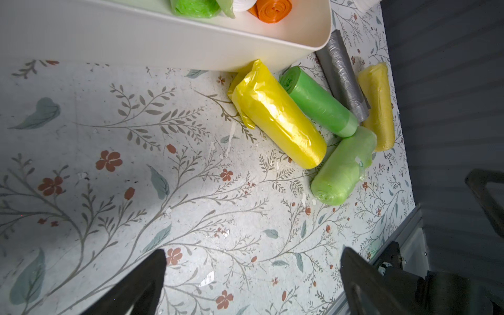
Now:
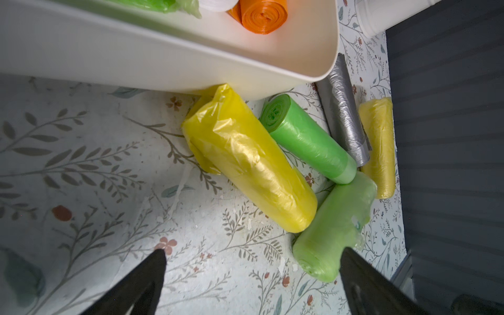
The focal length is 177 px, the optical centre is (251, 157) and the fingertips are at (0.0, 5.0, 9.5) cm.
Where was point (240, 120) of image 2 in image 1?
[269, 83]
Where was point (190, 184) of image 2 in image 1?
[236, 135]
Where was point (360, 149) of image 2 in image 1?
[359, 107]
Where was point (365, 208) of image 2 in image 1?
[366, 152]
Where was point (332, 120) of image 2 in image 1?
[335, 87]
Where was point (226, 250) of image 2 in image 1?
[263, 182]
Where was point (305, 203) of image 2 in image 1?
[317, 144]
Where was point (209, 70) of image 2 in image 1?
[246, 50]
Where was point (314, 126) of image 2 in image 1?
[319, 88]
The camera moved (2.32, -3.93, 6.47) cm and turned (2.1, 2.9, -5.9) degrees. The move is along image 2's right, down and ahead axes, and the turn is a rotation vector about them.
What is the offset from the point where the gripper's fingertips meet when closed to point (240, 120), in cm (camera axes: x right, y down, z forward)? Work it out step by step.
In image 1: (269, 83)
Lens distortion: small
Corrected for the turn = (269, 83) rotated by (-2.1, -2.9, 5.9) degrees = (267, 93)
Disparity in x = 267 − 240 = 27 px
Pixels from centre = 267 − 251 = 16 px
Depth = (focal length × move right − pixels from centre × move ahead) / disparity = (177 × 2.32 − 16 × 6.47) / 27 = (410.64 − 103.52) / 27 = 307.12 / 27 = 11.4 cm
Right of the camera ≈ -0.7 cm
Down from the camera ≈ -2.2 cm
From the fingertips = (right, down, depth) − fingertips = (-0.7, -2.2, 11.4) − (0.0, 5.0, 9.5) = (-0.7, -7.2, 1.9) cm
Is that point where the fingertips would close? no
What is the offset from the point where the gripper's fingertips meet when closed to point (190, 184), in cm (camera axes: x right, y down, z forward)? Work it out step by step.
In image 1: (236, 135)
Lens distortion: small
Corrected for the turn = (236, 135) rotated by (-2.1, -2.9, 5.9) degrees = (229, 140)
Disparity in y = 140 − 184 = -44 px
Pixels from centre = 140 − 157 = -17 px
Depth = (focal length × move down − pixels from centre × move ahead) / disparity = (177 × (-3.93) − (-17) × 6.47) / (-44) = (-695.61 − (-109.99)) / (-44) = -585.62 / (-44) = 13.3 cm
Right of the camera = (x − centre x) × depth / focal length = (190 − 251) × 13.3 / 177 = -4.6 cm
Down from the camera = (y − centre y) × depth / focal length = (184 − 157) × 13.3 / 177 = 2.0 cm
From the fingertips = (right, down, depth) − fingertips = (-4.6, 2.0, 13.3) − (0.0, 5.0, 9.5) = (-4.6, -3.0, 3.8) cm
Is that point where the fingertips would close? no
